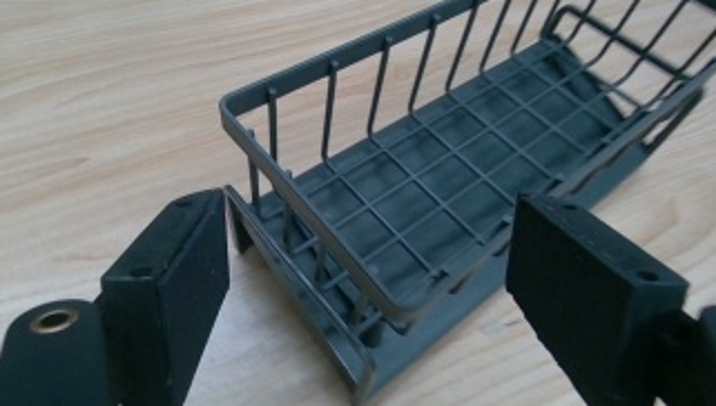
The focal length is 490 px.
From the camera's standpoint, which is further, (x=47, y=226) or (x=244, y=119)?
(x=244, y=119)

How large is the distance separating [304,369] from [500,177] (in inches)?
5.55

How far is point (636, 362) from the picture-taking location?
0.07m

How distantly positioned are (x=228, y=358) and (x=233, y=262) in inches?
1.85

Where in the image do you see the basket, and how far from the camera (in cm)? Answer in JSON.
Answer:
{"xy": [473, 163], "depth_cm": 26.5}

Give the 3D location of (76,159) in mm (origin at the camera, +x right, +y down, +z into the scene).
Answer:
(-155, -24, 256)

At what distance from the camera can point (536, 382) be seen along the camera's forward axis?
22.4 centimetres

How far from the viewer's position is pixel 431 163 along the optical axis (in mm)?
261

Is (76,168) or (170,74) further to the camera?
(170,74)

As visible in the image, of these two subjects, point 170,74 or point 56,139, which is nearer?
point 56,139

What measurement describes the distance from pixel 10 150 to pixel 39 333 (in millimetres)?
247

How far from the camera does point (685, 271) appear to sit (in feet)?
0.88

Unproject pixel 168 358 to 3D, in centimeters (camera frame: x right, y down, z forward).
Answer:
(-2.9, 2.3, 7.1)

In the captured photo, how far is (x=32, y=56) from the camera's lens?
0.29 metres

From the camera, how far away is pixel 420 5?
1.234ft

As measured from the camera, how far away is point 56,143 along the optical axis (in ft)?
0.85

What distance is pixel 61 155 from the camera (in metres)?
0.26

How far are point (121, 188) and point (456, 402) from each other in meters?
0.20
